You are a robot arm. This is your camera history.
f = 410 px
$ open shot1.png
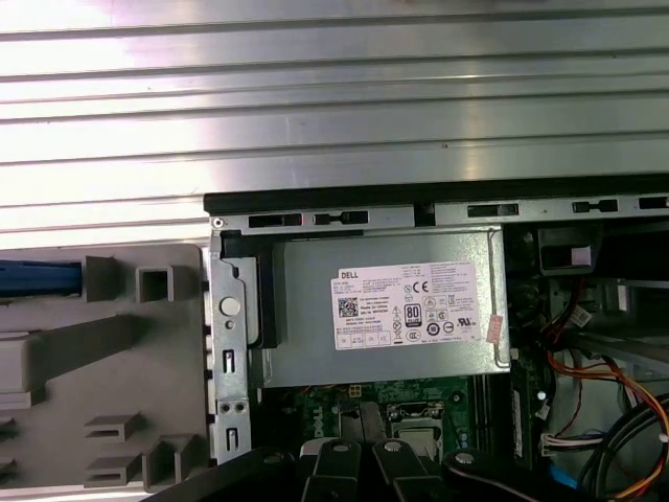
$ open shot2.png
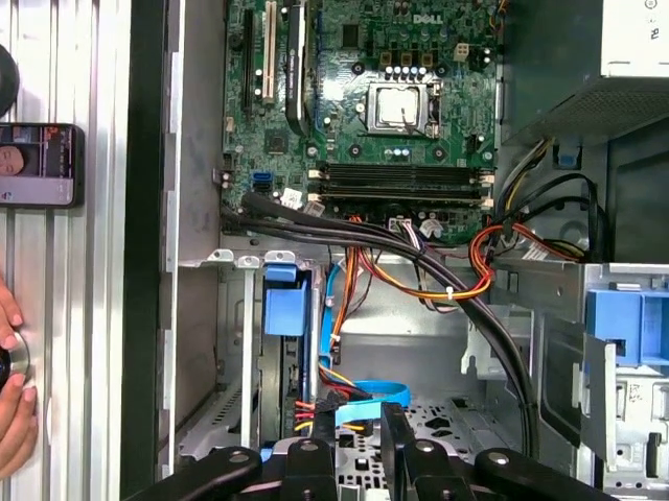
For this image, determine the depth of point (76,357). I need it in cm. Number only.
40
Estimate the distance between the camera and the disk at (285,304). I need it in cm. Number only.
23
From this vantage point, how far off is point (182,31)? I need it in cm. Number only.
23
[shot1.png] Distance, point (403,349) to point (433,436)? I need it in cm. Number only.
17
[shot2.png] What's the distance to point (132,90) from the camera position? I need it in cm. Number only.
22
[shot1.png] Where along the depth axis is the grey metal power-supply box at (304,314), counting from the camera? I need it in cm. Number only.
22
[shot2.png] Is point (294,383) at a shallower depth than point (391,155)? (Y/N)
Y.
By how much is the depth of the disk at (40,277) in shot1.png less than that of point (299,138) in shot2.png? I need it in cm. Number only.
9
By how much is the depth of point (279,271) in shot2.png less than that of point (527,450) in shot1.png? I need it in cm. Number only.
10
